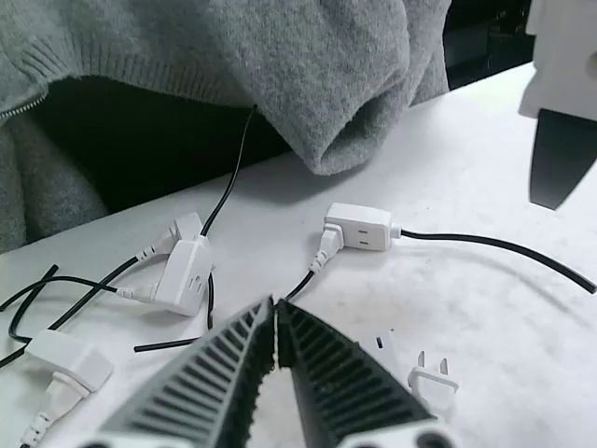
Now determine: the spot at (151,395) or the spot at (452,311), which is farther from the camera?
The spot at (452,311)
The spot at (272,311) closer than the spot at (425,373)? Write 1 for yes and 0 for no.
1
The spot at (437,208) — depth? I need it in centimeters.
30.1 centimeters
How far from the camera would you say the spot at (58,300) is? I need it in centimeters.
28.5 centimeters
